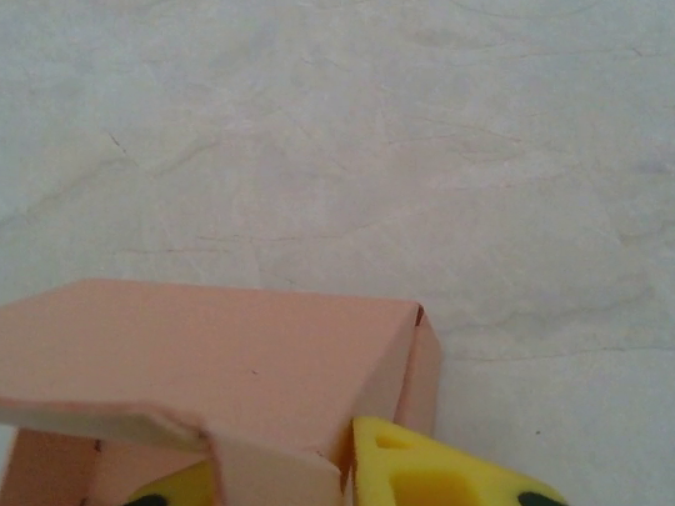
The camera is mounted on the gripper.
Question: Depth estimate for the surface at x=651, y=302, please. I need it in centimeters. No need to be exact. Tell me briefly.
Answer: The surface at x=651, y=302 appears at a camera distance of 18 cm.

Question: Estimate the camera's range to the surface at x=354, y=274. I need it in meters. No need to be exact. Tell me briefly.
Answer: The depth of the surface at x=354, y=274 is 0.22 m.

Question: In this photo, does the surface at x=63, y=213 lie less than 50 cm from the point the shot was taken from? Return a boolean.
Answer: true

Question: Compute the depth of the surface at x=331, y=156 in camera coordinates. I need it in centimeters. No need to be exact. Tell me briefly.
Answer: The surface at x=331, y=156 appears at a camera distance of 25 cm.

